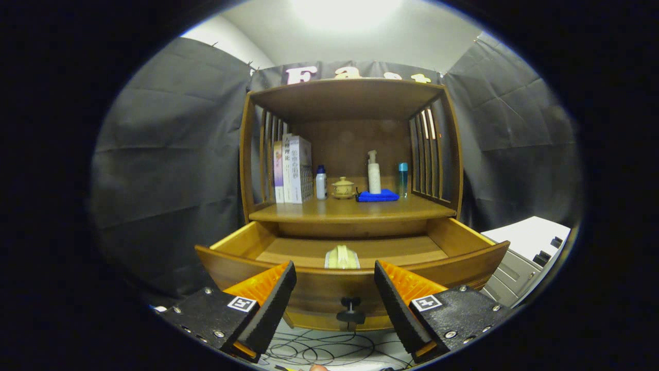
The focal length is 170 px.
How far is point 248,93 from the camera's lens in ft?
1.156

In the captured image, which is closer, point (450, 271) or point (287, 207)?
point (450, 271)

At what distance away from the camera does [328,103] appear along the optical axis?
1.567ft

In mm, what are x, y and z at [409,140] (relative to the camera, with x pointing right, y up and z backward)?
(328, 259, -651)

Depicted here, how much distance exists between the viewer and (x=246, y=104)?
0.350 metres

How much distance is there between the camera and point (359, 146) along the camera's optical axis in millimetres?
678

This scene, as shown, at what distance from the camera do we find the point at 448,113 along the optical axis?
325 millimetres

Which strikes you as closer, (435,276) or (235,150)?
(435,276)

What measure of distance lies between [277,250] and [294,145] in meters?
0.374

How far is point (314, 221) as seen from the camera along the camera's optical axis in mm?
373

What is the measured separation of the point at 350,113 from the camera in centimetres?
56.8

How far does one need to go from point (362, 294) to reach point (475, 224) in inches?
54.16

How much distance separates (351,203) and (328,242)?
0.155m

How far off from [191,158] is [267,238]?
2.362 feet

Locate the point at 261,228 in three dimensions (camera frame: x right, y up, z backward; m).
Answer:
(-0.194, -0.111, -0.419)

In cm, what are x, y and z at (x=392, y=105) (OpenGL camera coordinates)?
(19.9, 33.7, -47.4)

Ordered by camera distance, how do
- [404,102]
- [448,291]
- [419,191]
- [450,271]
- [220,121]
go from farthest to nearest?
1. [220,121]
2. [419,191]
3. [404,102]
4. [450,271]
5. [448,291]

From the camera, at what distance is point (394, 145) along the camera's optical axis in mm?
663

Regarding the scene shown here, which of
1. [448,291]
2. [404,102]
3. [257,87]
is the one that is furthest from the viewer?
[257,87]

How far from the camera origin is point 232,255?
0.681 feet

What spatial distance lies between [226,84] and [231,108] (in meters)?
0.273

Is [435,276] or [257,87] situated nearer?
[435,276]

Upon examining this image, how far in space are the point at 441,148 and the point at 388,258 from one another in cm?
38.0
